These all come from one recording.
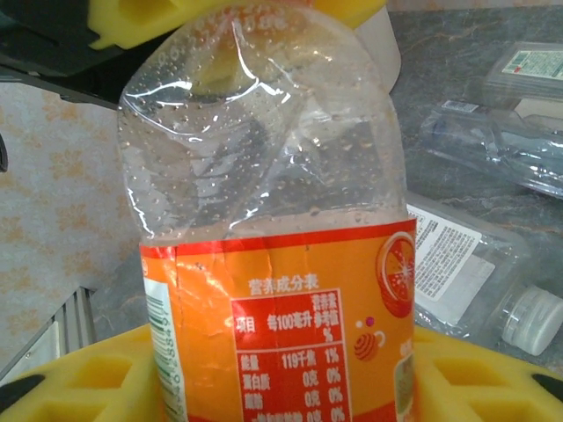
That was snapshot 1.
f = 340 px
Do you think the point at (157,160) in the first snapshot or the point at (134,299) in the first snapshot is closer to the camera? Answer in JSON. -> {"result": "point at (157,160) in the first snapshot"}
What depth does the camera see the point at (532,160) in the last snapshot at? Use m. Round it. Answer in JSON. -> {"result_m": 0.26}
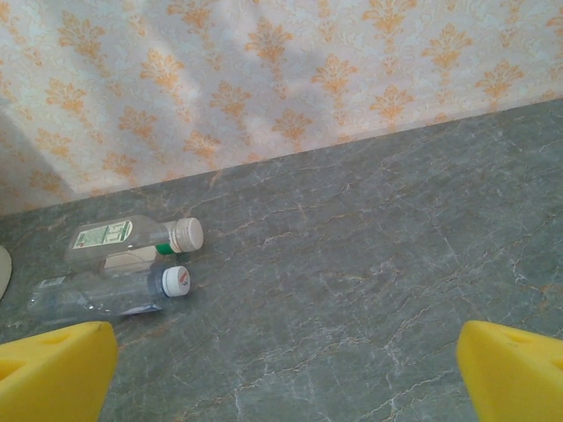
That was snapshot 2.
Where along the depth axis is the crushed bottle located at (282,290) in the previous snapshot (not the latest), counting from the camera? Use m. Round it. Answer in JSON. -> {"result_m": 0.05}
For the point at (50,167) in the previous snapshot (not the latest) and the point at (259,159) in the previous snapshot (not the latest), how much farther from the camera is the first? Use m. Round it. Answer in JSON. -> {"result_m": 0.47}
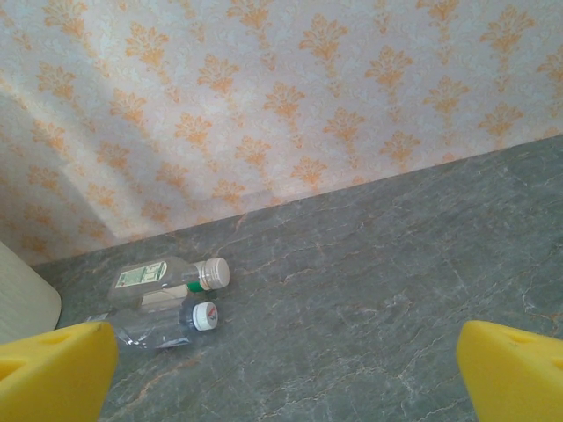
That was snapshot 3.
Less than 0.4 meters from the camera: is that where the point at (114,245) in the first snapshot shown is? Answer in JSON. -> {"result": false}
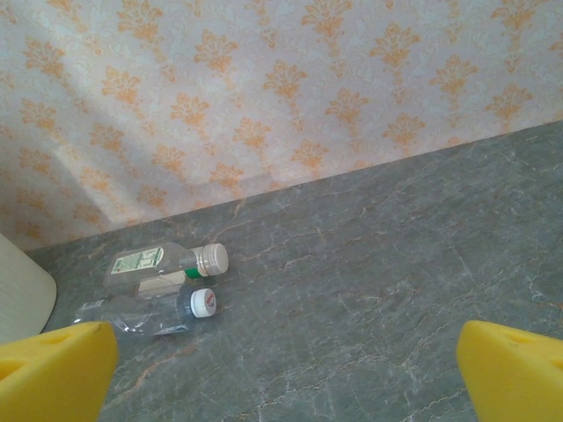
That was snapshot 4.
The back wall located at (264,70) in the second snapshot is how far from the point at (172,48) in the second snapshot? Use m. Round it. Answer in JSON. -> {"result_m": 0.11}
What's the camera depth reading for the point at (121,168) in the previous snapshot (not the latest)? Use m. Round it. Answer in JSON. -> {"result_m": 0.56}
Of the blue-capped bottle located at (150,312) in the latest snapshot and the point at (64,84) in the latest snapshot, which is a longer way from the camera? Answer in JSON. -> {"result": "point at (64,84) in the latest snapshot"}
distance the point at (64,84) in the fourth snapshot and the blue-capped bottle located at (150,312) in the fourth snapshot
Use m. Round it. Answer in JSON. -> {"result_m": 0.33}
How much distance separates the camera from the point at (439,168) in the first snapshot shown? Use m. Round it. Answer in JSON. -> {"result_m": 0.35}
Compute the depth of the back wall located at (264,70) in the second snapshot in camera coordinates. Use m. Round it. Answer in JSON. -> {"result_m": 0.44}
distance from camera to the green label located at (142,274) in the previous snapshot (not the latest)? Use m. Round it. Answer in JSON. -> {"result_m": 0.47}
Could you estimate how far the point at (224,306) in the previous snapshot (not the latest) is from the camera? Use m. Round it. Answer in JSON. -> {"result_m": 0.46}
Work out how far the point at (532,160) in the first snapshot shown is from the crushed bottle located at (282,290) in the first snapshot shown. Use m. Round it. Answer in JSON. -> {"result_m": 0.28}
